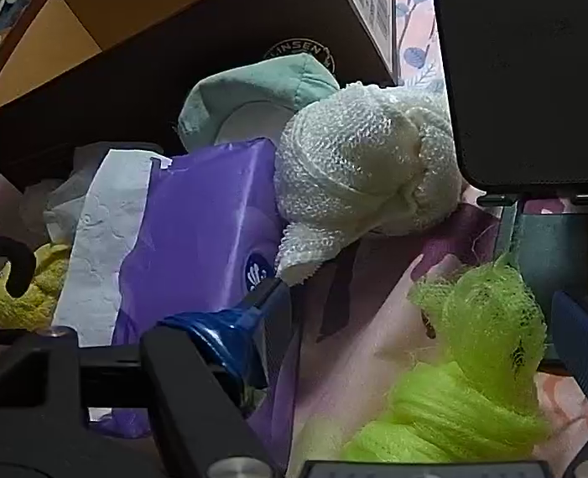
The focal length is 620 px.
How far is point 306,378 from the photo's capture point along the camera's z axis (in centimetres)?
29.3

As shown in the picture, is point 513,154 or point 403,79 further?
point 403,79

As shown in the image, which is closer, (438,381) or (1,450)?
(1,450)

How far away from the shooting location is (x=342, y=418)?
24.6 centimetres

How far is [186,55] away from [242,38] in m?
0.036

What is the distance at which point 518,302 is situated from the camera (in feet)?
0.636

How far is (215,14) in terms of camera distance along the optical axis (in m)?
0.327

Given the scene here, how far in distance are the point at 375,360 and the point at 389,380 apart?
10 millimetres

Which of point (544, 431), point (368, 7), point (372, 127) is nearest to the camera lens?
point (544, 431)

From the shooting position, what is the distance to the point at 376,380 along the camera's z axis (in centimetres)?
25.1

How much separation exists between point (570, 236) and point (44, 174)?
1.241ft

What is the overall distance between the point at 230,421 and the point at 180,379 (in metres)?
0.013

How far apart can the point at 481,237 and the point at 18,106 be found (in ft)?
1.013

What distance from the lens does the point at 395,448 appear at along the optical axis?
20.2cm

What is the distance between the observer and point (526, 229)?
10.59 inches

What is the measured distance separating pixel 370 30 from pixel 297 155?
117mm

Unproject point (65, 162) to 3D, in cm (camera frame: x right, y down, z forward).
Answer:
(-17.1, -5.0, 44.0)

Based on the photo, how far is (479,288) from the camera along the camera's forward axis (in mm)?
202

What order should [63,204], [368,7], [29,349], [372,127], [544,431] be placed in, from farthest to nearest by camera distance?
[63,204]
[368,7]
[372,127]
[544,431]
[29,349]

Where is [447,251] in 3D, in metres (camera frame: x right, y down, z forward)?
(0.068, 0.006, 0.272)

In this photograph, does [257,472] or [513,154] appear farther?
[513,154]

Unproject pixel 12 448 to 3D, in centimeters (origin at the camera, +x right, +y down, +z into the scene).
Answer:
(-3.3, 2.5, 6.5)

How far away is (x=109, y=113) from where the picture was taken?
15.41 inches
